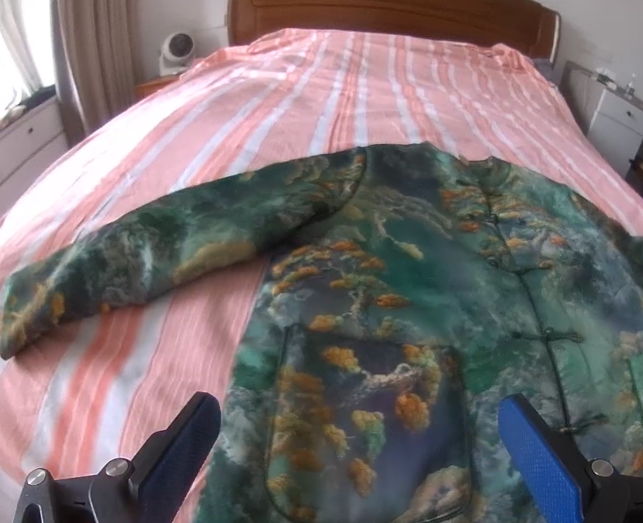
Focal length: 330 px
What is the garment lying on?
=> A bed with striped pink and white bedding.
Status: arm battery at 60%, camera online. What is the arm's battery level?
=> 60%
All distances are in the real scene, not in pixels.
How distant is pixel (547, 183) from pixel (278, 362)? Say it as you would aloud.
=> fifty-three centimetres
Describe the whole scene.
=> A dark green patterned jacket with orange tree-like designs is spread out on a bed with pink and white striped bedding. The bed has a wooden headboard, with a curtain and white furniture around it. Two gripper fingers with blue pads show at the bottom of the view.
dist pixel (602, 121) to the bed near (338, 106)? Say it as you would aloud.
=> one hundred fifty-one centimetres
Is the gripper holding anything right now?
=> No, nothing.
